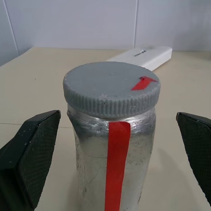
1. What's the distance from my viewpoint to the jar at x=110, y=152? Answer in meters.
I'd say 0.075 m.
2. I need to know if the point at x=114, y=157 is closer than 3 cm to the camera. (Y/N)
N
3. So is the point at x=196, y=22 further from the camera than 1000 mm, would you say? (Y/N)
N
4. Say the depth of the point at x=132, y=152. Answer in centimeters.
Depth: 7.9 cm.
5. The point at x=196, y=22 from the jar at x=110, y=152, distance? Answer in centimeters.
That's roughly 59.5 cm.
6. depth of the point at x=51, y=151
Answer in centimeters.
I'd estimate 8.3 cm.
